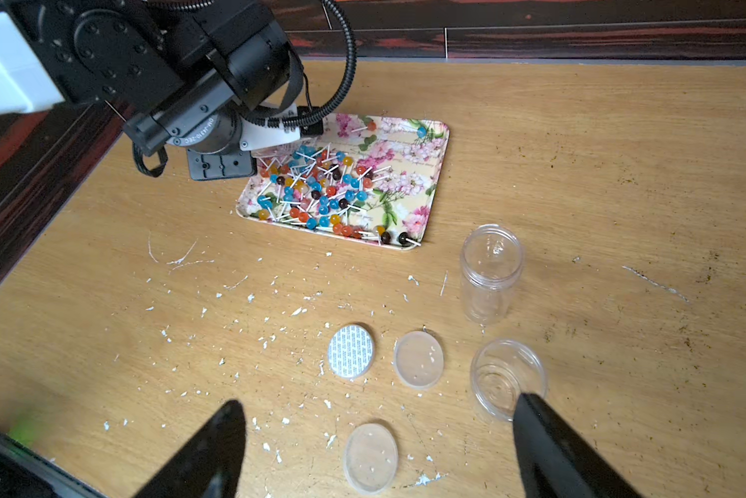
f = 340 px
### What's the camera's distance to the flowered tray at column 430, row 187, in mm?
472 mm.

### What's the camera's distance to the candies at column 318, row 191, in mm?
511 mm.

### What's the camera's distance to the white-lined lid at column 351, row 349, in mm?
384 mm.

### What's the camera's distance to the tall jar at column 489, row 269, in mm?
296 mm.

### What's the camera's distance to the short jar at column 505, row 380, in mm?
345 mm.

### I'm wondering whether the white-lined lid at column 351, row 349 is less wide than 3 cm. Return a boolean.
False

